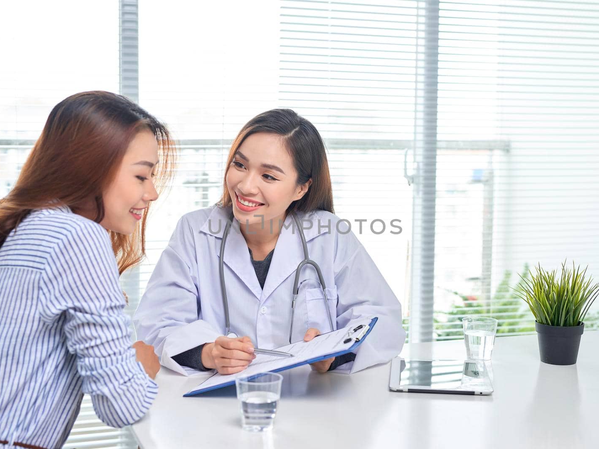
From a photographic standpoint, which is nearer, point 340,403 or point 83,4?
point 340,403

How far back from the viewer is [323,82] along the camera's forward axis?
266 cm

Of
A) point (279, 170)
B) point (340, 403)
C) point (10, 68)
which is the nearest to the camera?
point (340, 403)

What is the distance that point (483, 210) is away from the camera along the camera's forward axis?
9.58ft

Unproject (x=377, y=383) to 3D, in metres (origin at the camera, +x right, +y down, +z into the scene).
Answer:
(0.17, 0.36, 1.32)

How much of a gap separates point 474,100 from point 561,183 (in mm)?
642

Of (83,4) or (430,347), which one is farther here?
(83,4)

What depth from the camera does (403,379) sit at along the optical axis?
52.4 inches

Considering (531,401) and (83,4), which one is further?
(83,4)

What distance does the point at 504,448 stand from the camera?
101cm

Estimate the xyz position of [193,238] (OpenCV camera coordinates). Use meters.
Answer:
(-0.30, 0.04, 1.67)

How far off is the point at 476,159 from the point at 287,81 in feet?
3.28

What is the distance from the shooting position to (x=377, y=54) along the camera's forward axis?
8.90 ft

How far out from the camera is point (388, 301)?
5.31ft

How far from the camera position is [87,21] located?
2397 mm

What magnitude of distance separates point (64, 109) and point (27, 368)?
1.55 ft

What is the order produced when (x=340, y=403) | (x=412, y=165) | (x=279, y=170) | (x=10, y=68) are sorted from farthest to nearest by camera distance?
(x=412, y=165) > (x=10, y=68) > (x=279, y=170) > (x=340, y=403)

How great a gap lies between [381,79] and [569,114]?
1023mm

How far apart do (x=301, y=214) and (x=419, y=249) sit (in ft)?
3.92

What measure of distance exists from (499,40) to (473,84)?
0.25m

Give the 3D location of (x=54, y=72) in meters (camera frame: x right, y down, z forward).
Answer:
(-0.99, -0.61, 2.38)

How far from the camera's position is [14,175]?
2.39m

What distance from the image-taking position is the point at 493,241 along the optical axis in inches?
115
